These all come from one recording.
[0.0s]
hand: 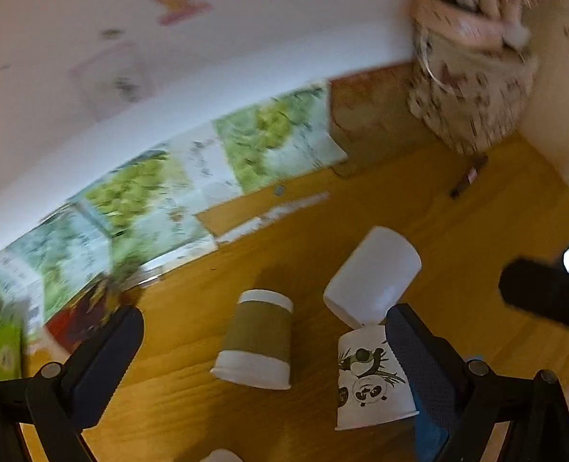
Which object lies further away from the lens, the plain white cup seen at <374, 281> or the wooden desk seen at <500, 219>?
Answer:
The wooden desk.
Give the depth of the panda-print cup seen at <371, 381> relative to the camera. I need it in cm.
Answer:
Roughly 19.9 cm.
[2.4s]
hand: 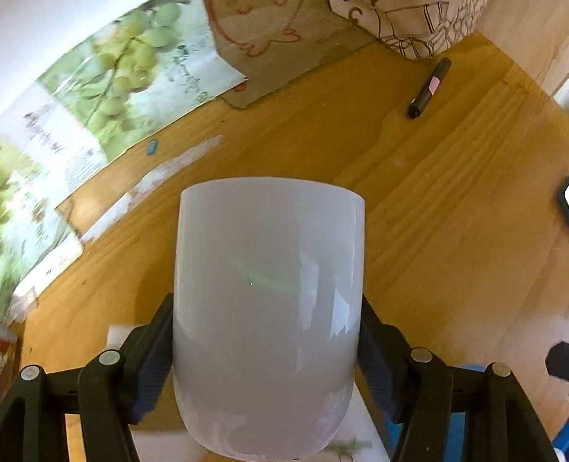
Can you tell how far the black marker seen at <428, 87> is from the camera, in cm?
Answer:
Roughly 23.2 cm.
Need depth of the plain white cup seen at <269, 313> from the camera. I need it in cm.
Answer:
Roughly 7.7 cm.
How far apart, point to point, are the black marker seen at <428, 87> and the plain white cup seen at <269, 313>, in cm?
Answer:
Roughly 26.3 cm.
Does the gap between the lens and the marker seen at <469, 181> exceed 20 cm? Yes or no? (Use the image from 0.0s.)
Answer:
Yes.
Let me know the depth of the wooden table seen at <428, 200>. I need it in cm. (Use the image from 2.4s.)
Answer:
Roughly 21.4 cm.
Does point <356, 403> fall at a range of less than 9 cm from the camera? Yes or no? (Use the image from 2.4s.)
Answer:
No.
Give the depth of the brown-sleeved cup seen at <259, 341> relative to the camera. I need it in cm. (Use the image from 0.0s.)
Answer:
Roughly 22.9 cm.
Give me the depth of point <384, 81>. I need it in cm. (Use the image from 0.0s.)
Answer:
Roughly 38.3 cm.
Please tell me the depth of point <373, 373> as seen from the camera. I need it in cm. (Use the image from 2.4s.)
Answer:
Roughly 8.2 cm.
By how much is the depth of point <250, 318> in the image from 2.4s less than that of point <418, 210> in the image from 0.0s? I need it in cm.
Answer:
26.6 cm.
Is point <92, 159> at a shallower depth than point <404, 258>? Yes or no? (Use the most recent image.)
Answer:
No.
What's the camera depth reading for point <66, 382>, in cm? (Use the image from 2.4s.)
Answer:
Roughly 6.0 cm.
